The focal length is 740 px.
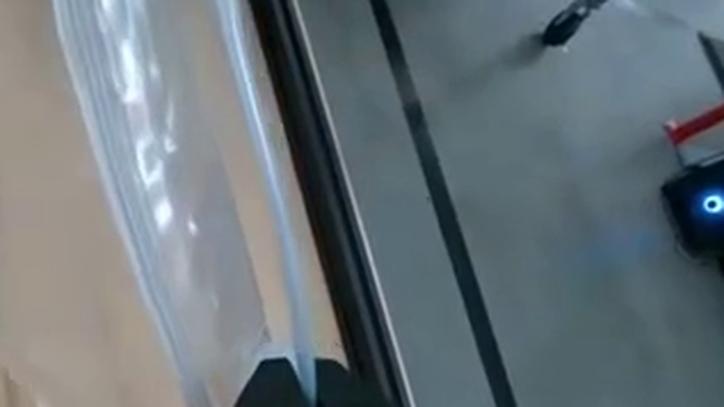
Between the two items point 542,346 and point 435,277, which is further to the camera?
point 542,346

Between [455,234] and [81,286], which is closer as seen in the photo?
[81,286]

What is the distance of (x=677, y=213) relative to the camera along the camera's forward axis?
2.701 m

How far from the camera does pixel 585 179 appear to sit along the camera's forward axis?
2431mm

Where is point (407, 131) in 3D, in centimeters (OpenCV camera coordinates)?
(10.3, -17.5, 192.7)

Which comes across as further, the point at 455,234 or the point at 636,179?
the point at 636,179

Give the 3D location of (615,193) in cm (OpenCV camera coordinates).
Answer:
(77.4, -2.3, 251.6)

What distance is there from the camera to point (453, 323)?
1.725m

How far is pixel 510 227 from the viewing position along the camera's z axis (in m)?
2.050

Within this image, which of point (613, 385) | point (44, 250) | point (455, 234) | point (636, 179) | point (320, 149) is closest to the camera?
point (44, 250)

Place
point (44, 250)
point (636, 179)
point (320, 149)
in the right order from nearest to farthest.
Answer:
point (44, 250) → point (320, 149) → point (636, 179)

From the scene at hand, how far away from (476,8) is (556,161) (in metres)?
0.529

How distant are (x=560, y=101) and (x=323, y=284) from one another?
2216mm

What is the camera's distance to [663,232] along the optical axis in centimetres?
261.9

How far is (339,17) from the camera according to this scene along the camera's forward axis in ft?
6.346

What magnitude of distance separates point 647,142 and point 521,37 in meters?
0.644

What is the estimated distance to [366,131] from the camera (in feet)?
5.948

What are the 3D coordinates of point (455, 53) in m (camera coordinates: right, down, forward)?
(0.251, -0.418, 2.242)

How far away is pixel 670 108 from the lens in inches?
121.12

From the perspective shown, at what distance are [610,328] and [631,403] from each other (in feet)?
0.687

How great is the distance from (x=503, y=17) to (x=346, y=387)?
254.5cm

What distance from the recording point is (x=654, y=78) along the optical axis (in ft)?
10.170

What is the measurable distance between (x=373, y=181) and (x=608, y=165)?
3.605 ft
